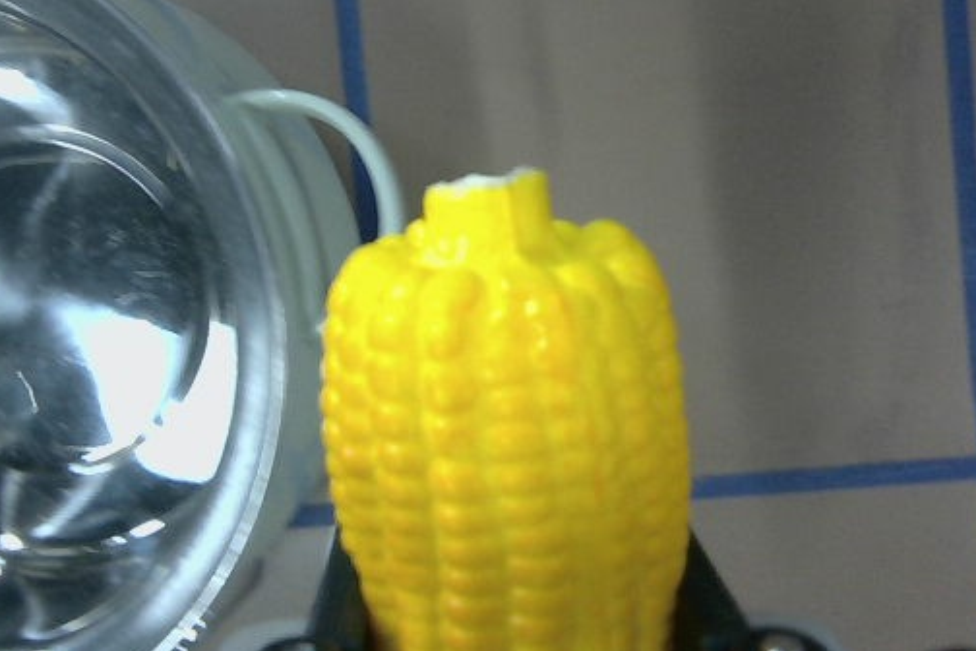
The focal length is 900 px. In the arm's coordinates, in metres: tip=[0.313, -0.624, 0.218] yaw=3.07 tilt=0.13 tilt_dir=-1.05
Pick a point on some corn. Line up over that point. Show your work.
Corn: pixel (506, 446)
Spot straight below the gripper: (510, 570)
Error right in the image ≈ 0.001 m
Error up in the image ≈ 0.034 m
Image right, in the arm's axes = (cos(yaw), sin(yaw)) = (cos(3.07), sin(3.07)) = (-0.997, 0.072)
Image up, in the arm's axes = (-sin(yaw), cos(yaw)) = (-0.072, -0.997)
Move = error right · image right + error up · image up = 0.001 · (-0.997, 0.072) + 0.034 · (-0.072, -0.997) = (-0.003, -0.034) m
Target = tip + move = (0.313, -0.624) + (-0.003, -0.034) = (0.310, -0.658) m
Length of the move = √((-0.003)² + (-0.034)²) = 0.034 m
Lined up already (within 0.02 m)? 0.034 ≥ 0.02, so no
